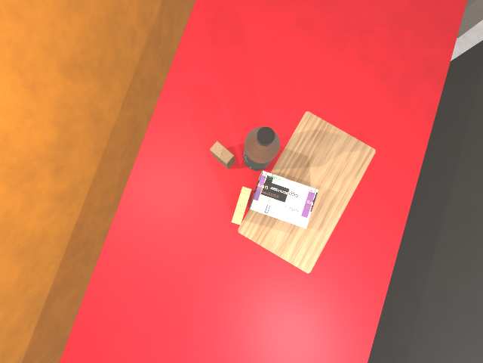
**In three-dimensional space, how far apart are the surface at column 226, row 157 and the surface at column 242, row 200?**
10.9 centimeters

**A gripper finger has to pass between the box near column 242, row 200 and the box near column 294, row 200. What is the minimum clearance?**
1.2 centimeters

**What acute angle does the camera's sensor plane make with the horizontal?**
5°

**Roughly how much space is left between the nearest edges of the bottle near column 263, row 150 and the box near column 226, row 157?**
2.3 centimeters

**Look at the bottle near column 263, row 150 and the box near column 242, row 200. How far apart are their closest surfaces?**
5.4 centimeters

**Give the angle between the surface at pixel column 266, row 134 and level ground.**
0°

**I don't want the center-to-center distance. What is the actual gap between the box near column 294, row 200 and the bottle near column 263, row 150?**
0.7 centimeters

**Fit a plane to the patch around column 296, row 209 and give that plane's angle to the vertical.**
90°

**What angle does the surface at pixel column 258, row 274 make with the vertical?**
90°

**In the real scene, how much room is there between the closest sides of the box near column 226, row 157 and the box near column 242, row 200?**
6.0 centimeters

